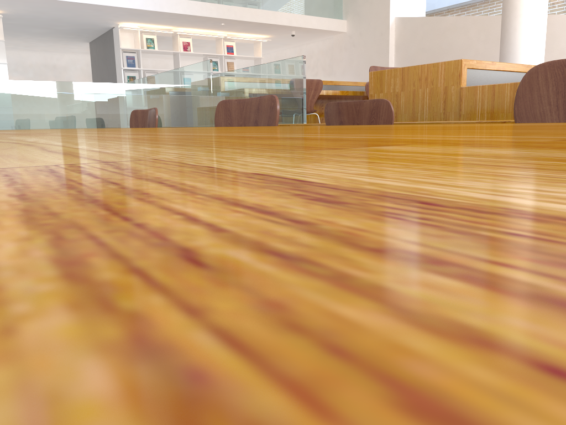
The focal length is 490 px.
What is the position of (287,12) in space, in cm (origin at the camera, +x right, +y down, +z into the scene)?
(9, -362, 888)

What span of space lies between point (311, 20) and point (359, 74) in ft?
4.40

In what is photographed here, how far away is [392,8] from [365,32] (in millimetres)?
701

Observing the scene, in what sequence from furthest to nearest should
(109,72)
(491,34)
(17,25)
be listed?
(109,72) → (17,25) → (491,34)

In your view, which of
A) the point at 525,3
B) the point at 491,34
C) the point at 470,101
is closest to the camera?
the point at 470,101

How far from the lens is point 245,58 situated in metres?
9.92

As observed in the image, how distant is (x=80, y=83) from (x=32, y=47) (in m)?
4.57

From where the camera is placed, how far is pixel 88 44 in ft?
34.0

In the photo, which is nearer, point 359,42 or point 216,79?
point 216,79

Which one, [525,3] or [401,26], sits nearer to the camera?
[525,3]

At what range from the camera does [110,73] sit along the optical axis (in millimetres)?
9135

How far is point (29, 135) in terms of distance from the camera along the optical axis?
32cm

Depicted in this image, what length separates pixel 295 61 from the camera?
12.4 ft

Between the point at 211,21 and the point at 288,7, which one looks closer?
the point at 211,21

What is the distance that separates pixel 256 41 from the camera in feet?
32.6

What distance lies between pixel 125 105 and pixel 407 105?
5.76 feet

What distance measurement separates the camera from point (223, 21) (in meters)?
8.31

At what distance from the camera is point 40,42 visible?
32.8ft

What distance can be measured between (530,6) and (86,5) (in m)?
5.78

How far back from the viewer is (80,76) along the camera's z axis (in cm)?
1193

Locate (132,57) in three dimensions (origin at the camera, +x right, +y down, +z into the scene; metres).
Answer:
(-2.64, -2.72, 8.60)

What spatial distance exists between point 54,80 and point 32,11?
4571 millimetres

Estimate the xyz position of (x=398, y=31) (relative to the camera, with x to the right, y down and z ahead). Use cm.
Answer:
(204, -317, 862)
